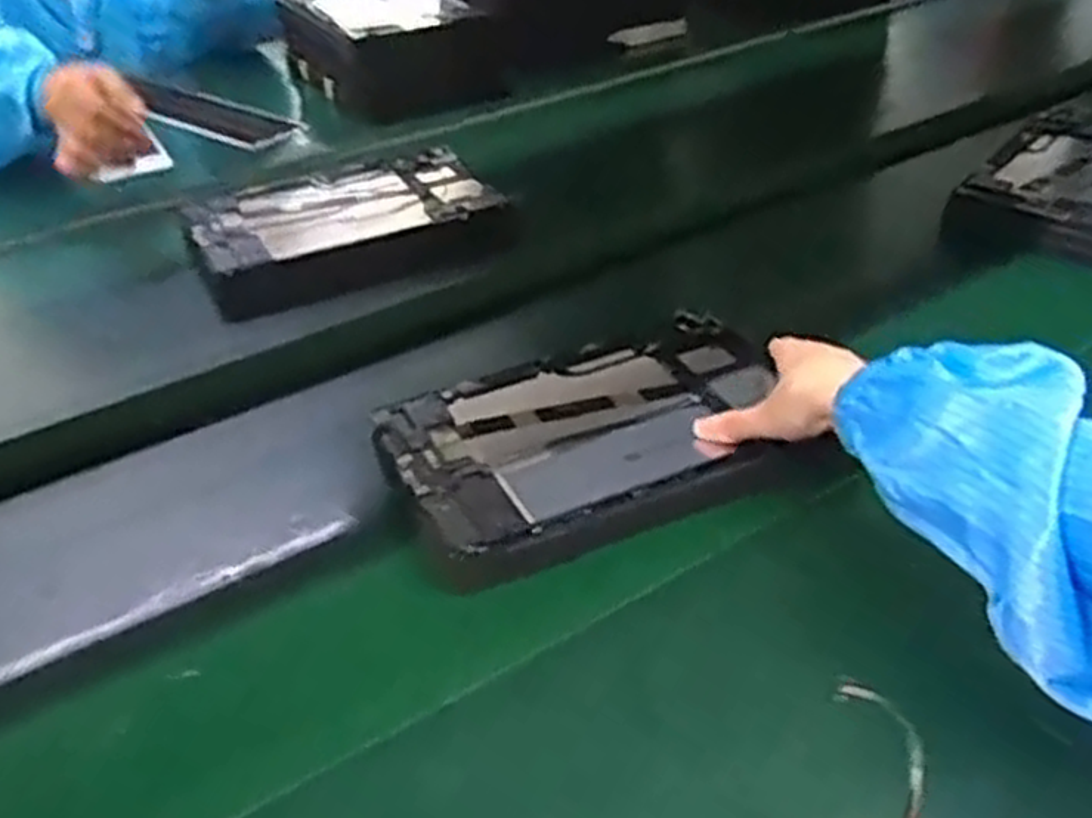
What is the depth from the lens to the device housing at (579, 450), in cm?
62.3
